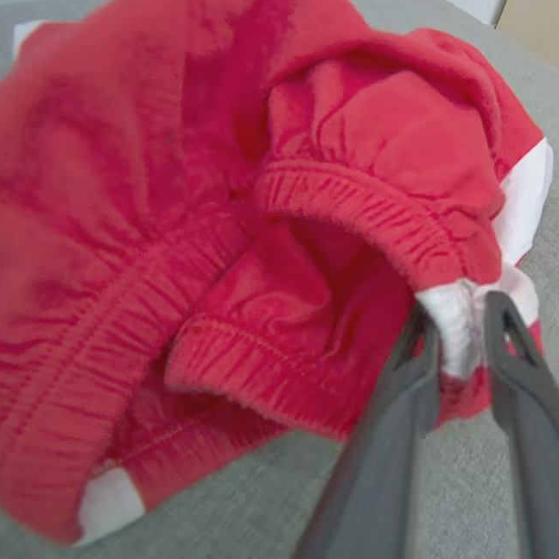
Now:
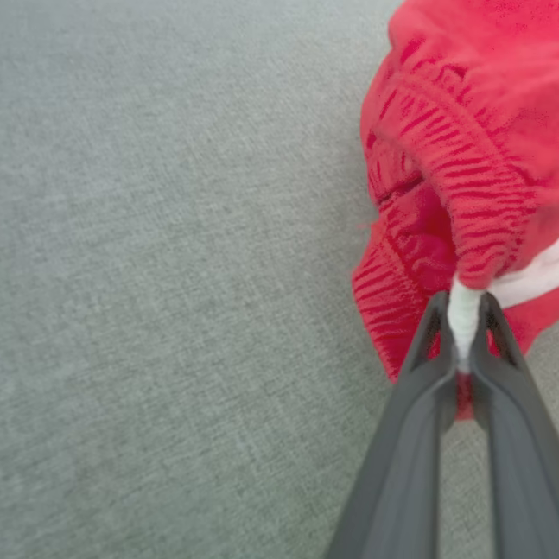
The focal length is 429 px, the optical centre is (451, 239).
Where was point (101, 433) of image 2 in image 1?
out of view
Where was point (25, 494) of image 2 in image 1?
out of view
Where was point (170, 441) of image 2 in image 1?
out of view
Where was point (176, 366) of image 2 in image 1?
out of view
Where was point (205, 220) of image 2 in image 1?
out of view
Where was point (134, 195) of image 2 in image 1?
out of view
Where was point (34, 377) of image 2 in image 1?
out of view
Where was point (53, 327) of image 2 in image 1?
out of view
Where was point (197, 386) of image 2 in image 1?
out of view
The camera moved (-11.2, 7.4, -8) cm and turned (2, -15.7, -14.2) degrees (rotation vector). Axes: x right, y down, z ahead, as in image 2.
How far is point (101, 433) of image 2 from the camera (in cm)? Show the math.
Match in image 1: out of view, so can't triangulate
Depth ≈ 10.3 cm
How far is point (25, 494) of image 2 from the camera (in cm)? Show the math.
Match in image 1: out of view, so can't triangulate
Depth ≈ 9.1 cm
